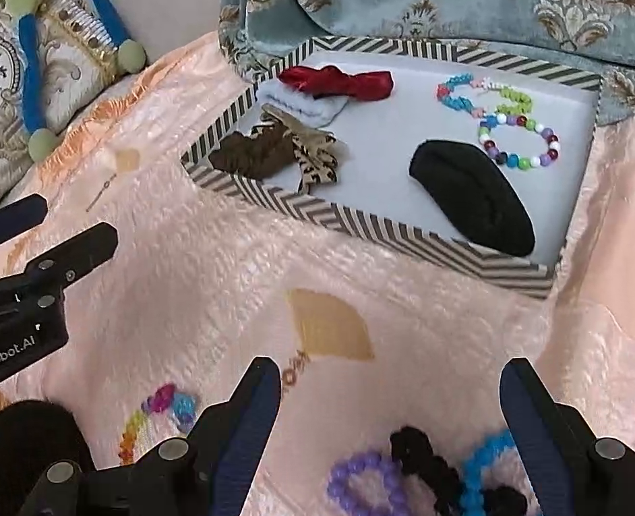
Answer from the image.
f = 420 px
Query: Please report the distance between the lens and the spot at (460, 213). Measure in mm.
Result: 262 mm
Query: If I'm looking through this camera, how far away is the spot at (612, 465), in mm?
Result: 57 mm
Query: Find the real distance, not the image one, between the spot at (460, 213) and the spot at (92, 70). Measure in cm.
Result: 81.4 cm
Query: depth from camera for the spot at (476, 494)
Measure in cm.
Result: 15.8 cm
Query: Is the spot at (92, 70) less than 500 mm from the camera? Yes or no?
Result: no
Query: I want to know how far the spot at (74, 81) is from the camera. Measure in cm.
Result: 68.8 cm
